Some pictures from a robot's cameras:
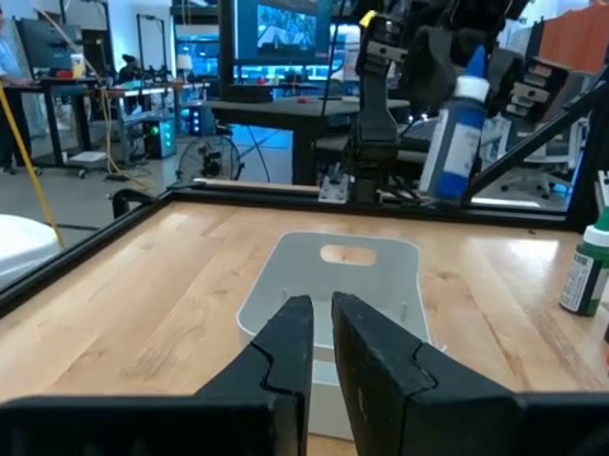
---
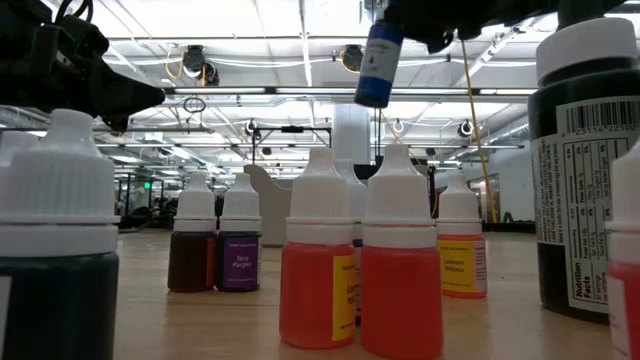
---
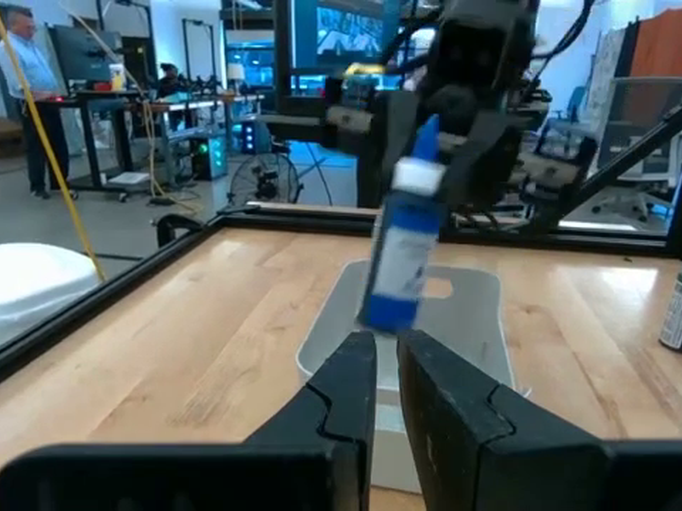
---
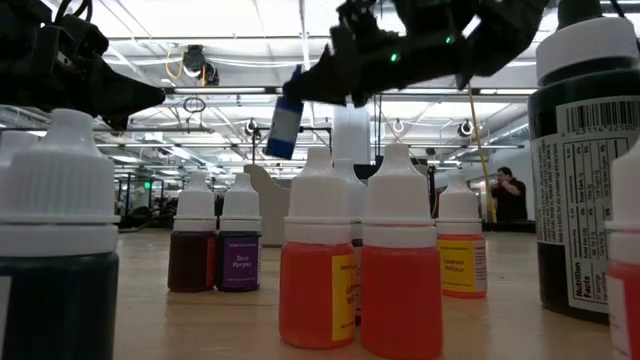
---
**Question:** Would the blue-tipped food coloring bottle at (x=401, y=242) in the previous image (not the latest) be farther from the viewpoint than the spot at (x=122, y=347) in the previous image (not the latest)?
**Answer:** No

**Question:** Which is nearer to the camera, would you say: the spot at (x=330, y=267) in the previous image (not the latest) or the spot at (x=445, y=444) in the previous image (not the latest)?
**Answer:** The spot at (x=445, y=444) in the previous image (not the latest)

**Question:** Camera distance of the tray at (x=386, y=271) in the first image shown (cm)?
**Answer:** 41.5cm

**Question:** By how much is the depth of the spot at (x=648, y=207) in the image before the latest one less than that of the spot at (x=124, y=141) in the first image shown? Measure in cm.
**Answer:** 65.0cm

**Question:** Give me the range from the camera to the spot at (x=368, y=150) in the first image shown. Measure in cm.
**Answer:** 71.3cm

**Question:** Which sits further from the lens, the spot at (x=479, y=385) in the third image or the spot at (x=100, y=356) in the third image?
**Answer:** The spot at (x=100, y=356) in the third image

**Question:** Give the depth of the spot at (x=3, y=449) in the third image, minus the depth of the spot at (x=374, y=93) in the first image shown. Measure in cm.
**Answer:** -38.5cm

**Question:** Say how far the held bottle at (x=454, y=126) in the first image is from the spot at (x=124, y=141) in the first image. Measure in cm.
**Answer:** 437.2cm

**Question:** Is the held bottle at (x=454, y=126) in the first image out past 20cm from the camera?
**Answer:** Yes

